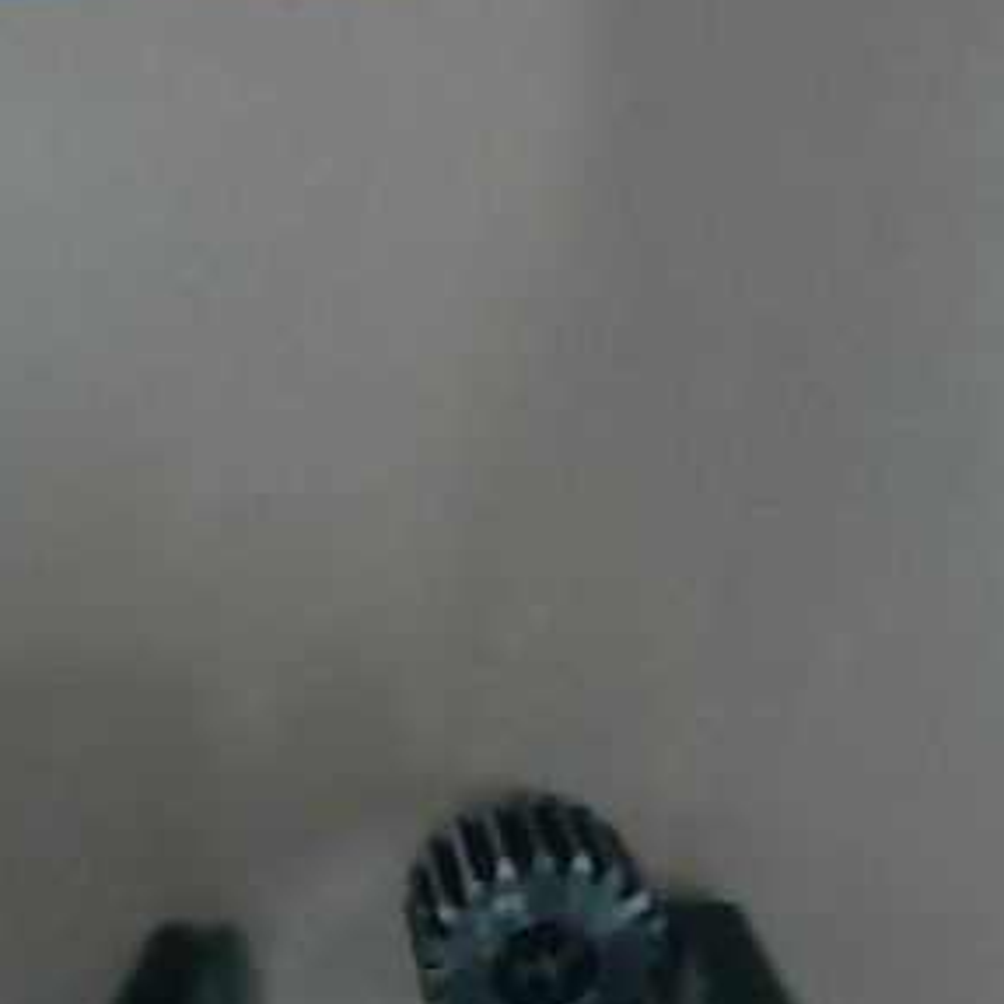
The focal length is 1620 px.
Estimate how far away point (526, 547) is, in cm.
14.0
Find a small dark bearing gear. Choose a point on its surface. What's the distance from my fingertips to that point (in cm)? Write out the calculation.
Where the fingertips would meet: pixel (439, 997), depth: about 16.0 cm
Small dark bearing gear: pixel (533, 918), depth: about 14.1 cm
Ahead = object depth - fingertip depth = 14.1 - 16.0 = -1.9 cm
Right of the fingertips: about 0.7 cm
Down from the fingertips: about -1.4 cm
Straight-line distance = sqrt(ahead^2 + right^2 + down^2) = sqrt((-1.9)^2 + 0.7^2 + (-1.4)^2) = 2.5 cm
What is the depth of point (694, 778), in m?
0.148
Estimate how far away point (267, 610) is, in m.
0.140
